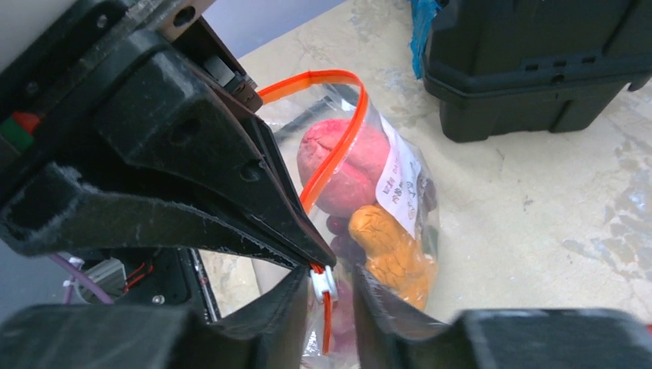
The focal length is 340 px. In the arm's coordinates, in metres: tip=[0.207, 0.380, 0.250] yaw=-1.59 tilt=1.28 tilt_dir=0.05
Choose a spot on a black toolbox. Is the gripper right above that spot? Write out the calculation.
Black toolbox: at (530, 61)
Going straight down, the gripper lands at: (372, 336)
Offset right in the picture: about 0.173 m
Offset up in the picture: about 0.211 m
Picture right, in the arm's axes = (cos(yaw), sin(yaw)) = (cos(-1.59), sin(-1.59)) = (-0.019, -1.000)
Picture up, in the arm's axes = (-sin(yaw), cos(yaw)) = (1.000, -0.019)
Move = offset right * picture right + offset up * picture up = 0.173 * (-0.019, -1.000) + 0.211 * (1.000, -0.019) = (0.208, -0.177) m
Goal = tip + move = (0.207, 0.380) + (0.208, -0.177) = (0.415, 0.203) m
Length of the move = sqrt(0.208^2 + (-0.177)^2) = 0.273 m
Lined up (within 0.02 m)? 0.273 >= 0.02, so no
